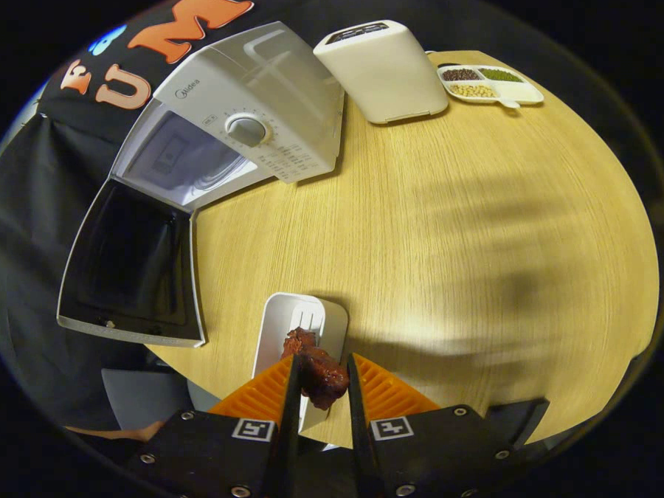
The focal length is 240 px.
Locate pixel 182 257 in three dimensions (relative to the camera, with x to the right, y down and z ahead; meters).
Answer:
(-0.291, 0.017, 0.408)

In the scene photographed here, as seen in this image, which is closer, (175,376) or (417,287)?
(417,287)

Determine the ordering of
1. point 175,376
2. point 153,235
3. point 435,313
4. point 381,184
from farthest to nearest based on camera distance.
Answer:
point 175,376
point 153,235
point 381,184
point 435,313

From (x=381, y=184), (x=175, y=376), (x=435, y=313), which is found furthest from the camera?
(x=175, y=376)

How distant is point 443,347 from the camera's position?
17.9 centimetres

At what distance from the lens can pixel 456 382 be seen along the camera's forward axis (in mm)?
160

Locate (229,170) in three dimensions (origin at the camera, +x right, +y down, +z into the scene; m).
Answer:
(-0.183, -0.165, 0.388)

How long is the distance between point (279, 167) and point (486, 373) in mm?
336

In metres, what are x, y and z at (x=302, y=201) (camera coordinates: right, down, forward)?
(-0.038, -0.074, 0.316)

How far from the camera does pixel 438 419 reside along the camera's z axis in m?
0.059

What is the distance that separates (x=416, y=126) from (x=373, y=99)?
0.066m

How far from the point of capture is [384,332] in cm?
21.1

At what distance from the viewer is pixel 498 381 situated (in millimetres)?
140

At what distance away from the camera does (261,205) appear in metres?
0.362

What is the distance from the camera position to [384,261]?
0.234m

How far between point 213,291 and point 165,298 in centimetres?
8.7

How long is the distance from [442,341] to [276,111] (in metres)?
0.289

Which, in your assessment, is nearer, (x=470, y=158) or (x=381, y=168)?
(x=470, y=158)

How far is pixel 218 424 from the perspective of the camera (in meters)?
0.056

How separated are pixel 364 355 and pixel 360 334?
2.5 centimetres

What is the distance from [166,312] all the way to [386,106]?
45.2 centimetres

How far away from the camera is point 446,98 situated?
0.223 meters

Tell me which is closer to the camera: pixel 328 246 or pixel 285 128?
pixel 285 128
